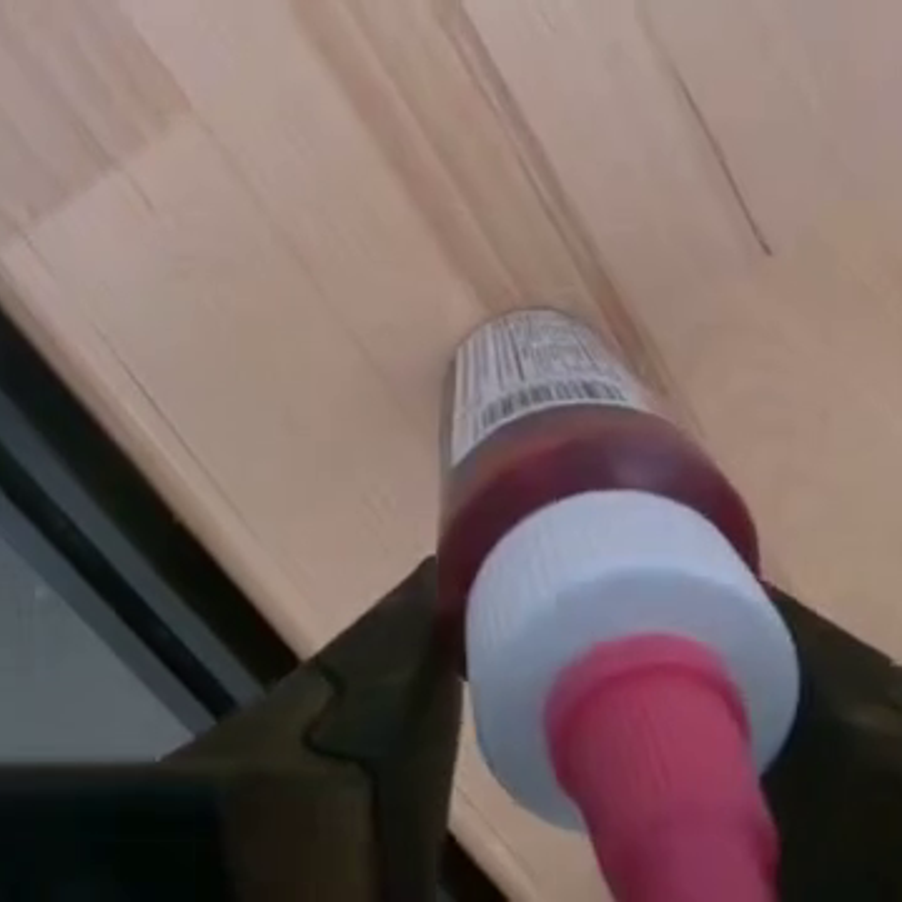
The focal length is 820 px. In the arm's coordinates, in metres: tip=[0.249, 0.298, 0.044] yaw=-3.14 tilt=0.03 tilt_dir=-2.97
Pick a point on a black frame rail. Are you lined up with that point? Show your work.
Black frame rail: at (16, 477)
Where the gripper would land: (562, 445)
Error right in the picture ≈ -0.108 m
Error up in the picture ≈ -0.005 m
Picture right, in the arm's axes = (cos(yaw), sin(yaw)) = (cos(-3.14), sin(-3.14)) = (-1.000, -0.002)
Picture up, in the arm's axes = (-sin(yaw), cos(yaw)) = (0.002, -1.000)
Move = error right · picture right + error up · picture up = -0.108 · (-1.000, -0.002) + (-0.005) · (0.002, -1.000) = (0.108, 0.005) m
Target = tip + move = (0.249, 0.298) + (0.108, 0.005) = (0.357, 0.303) m
Length of the move = √(0.108² + 0.005²) = 0.108 m
Lined up (within 0.02 m)? 0.108 ≥ 0.02, so no
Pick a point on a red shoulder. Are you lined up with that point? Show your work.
Red shoulder: at (462, 572)
Where the gripper would land: (562, 445)
Error right in the picture ≈ -0.016 m
Error up in the picture ≈ 0.015 m, ignoring height (the point only appears below the landing spot because of the viewpoint)
Picture right, in the arm's axes = (cos(yaw), sin(yaw)) = (cos(-3.14), sin(-3.14)) = (-1.000, -0.002)
Picture up, in the arm's axes = (-sin(yaw), cos(yaw)) = (0.002, -1.000)
Move = error right · picture right + error up · picture up = -0.016 · (-1.000, -0.002) + 0.015 · (0.002, -1.000) = (0.016, -0.015) m
Target = tip + move = (0.249, 0.298) + (0.016, -0.015) = (0.265, 0.283) m
Length of the move = √(0.016² + (-0.015)²) = 0.022 m
Lined up (within 0.02 m)? 0.022 ≥ 0.02, so no
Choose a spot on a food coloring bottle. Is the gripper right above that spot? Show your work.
Food coloring bottle: at (580, 477)
Where the gripper would land: (562, 445)
Error right in the picture ≈ -0.005 m, ignoring height (the point only appears right of the landing spot because of the viewpoint)
Error up in the picture ≈ 0.025 m, ignoring height (the point only appears below the landing spot because of the viewpoint)
Picture right, in the arm's axes = (cos(yaw), sin(yaw)) = (cos(-3.14), sin(-3.14)) = (-1.000, -0.002)
Picture up, in the arm's axes = (-sin(yaw), cos(yaw)) = (0.002, -1.000)
Move = error right · picture right + error up · picture up = -0.005 · (-1.000, -0.002) + 0.025 · (0.002, -1.000) = (0.005, -0.025) m
Target = tip + move = (0.249, 0.298) + (0.005, -0.025) = (0.254, 0.273) m
Length of the move = √(0.005² + (-0.025)²) = 0.025 m
Lined up (within 0.02 m)? 0.025 ≥ 0.02, so no
